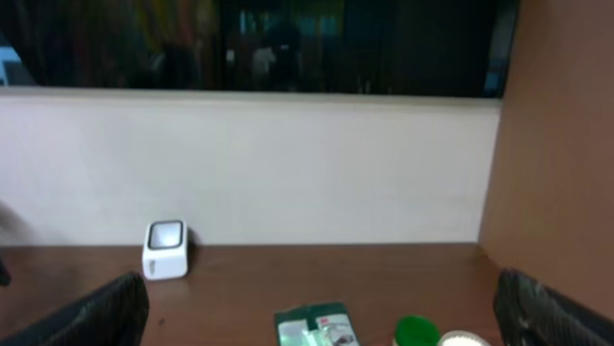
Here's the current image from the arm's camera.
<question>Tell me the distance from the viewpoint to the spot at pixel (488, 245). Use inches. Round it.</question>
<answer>About 35 inches.</answer>
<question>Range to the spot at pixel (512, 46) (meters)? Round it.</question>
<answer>About 0.78 meters.</answer>
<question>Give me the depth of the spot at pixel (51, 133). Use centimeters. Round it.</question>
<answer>About 79 centimeters.</answer>
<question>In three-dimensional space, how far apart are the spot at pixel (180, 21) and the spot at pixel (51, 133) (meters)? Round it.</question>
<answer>About 0.39 meters.</answer>
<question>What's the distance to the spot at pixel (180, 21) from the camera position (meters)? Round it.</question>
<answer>About 0.74 meters.</answer>
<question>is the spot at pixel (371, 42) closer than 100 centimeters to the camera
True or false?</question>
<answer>True.</answer>
